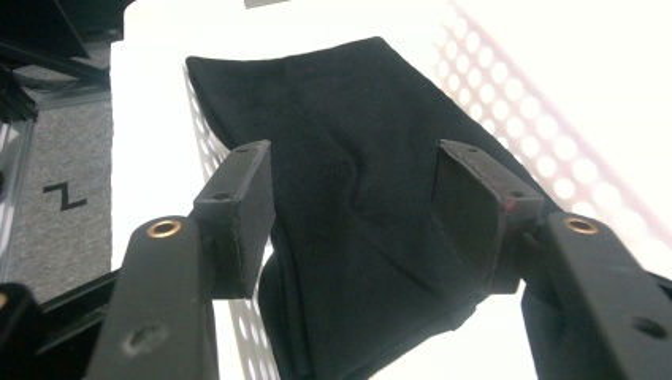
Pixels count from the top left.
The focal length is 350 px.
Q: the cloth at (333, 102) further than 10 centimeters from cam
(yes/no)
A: Yes.
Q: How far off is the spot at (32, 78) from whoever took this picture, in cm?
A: Approx. 105.8 centimeters.
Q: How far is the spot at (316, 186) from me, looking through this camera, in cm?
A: Approx. 18.3 centimeters.
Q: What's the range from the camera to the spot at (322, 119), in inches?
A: Approx. 8.1 inches.
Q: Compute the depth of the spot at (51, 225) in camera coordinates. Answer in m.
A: Approx. 0.897 meters.
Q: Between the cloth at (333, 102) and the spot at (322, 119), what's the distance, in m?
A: Approx. 0.016 meters.
